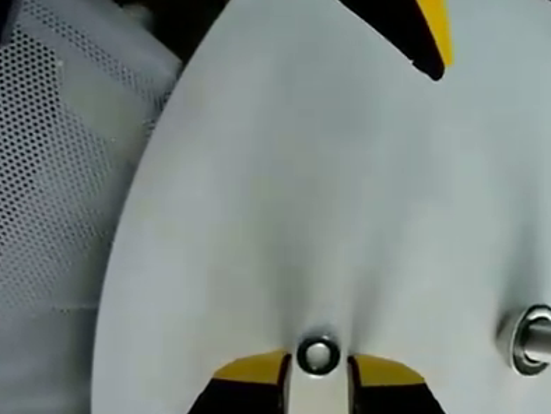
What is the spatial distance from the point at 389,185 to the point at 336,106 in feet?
0.17

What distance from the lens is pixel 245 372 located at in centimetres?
8.4

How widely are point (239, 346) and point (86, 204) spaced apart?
4.85 inches

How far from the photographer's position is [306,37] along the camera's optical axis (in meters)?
0.17

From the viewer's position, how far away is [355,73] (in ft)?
0.51

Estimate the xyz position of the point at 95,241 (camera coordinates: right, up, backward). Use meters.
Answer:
(-0.113, -0.019, -0.160)

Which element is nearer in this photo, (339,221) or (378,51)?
(339,221)

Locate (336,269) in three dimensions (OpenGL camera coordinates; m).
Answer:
(0.026, -0.027, -0.125)

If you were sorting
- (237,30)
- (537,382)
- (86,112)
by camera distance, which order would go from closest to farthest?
(537,382) → (86,112) → (237,30)

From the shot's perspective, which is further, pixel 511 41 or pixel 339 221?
pixel 511 41

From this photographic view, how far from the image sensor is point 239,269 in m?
0.13

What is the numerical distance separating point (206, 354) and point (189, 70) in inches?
6.50

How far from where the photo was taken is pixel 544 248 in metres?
0.11

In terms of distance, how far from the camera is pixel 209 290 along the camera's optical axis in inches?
5.13

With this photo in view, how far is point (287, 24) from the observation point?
0.574ft

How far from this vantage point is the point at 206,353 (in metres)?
0.12

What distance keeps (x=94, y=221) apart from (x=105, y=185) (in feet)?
0.07

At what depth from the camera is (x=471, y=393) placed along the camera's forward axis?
3.79 inches

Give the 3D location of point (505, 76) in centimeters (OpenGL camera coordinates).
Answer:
(15.3, 9.5, -14.4)

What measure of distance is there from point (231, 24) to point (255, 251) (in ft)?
0.53

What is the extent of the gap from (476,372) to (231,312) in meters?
0.12

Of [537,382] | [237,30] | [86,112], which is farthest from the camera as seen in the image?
[237,30]

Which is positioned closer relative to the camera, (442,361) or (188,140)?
(442,361)
